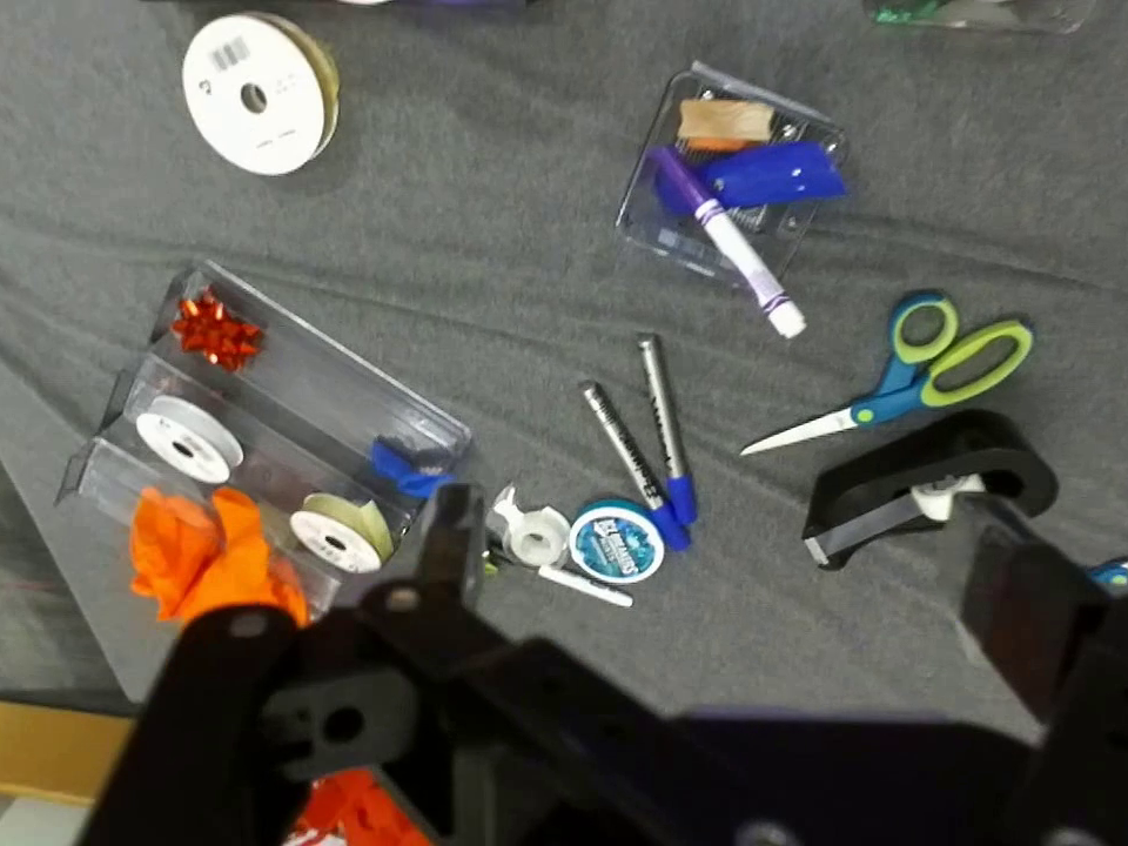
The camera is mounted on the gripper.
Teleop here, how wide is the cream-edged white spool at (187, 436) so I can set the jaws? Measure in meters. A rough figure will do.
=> 0.09 m.
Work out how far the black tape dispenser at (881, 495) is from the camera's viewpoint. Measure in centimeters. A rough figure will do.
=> 58 cm.
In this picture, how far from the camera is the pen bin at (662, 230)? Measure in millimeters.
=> 582 mm.
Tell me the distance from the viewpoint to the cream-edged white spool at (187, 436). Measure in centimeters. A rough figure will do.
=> 74 cm.
